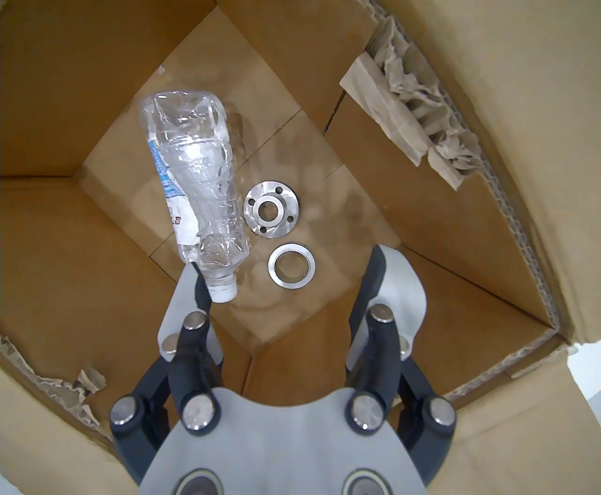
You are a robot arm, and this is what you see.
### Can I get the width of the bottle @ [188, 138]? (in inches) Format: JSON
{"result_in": 2.4}

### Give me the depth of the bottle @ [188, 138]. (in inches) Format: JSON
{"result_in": 6.6}

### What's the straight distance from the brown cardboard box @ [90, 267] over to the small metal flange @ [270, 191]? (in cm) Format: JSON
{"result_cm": 17.2}

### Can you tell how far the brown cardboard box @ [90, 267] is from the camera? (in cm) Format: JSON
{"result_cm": 19.2}

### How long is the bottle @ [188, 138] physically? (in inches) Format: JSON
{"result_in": 7.2}

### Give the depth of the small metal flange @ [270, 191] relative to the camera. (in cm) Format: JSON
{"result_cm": 22.5}

